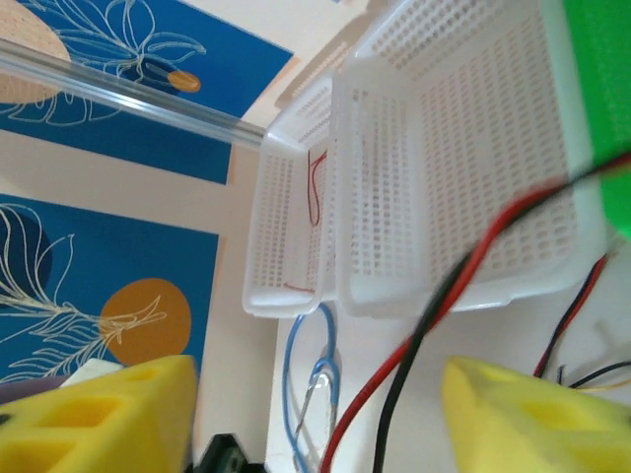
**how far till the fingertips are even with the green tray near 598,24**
The green tray near 598,24: 9.3 in.

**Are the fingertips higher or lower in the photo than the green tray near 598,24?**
The fingertips are lower in the photo.

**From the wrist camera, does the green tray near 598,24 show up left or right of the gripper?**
Right, no doubt.

